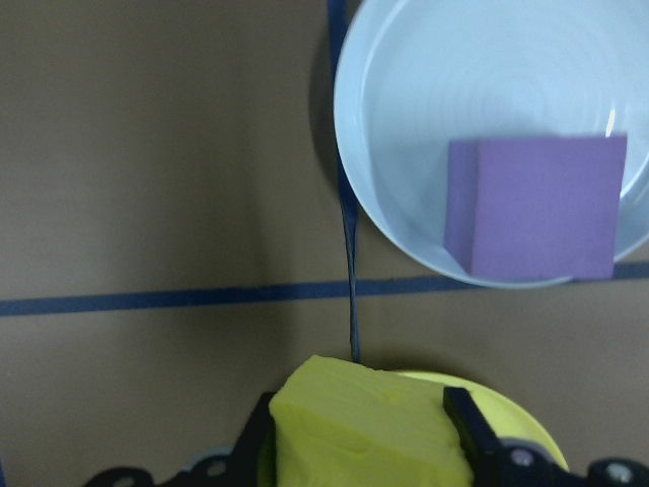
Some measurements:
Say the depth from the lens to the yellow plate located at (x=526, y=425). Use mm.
From the viewpoint of this photo, the yellow plate located at (x=526, y=425) is 271 mm away.
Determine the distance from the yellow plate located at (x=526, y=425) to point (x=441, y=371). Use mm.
Straight-line distance, the yellow plate located at (x=526, y=425) to point (x=441, y=371): 56 mm.
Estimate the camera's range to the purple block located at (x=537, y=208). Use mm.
The photo places the purple block located at (x=537, y=208) at a depth of 197 mm.
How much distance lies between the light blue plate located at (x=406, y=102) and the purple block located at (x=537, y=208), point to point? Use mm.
Measured in 3D, the distance from the light blue plate located at (x=406, y=102) to the purple block located at (x=537, y=208) is 93 mm.
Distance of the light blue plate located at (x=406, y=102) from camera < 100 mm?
no
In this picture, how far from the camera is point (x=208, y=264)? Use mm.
Point (x=208, y=264) sits 277 mm from the camera.
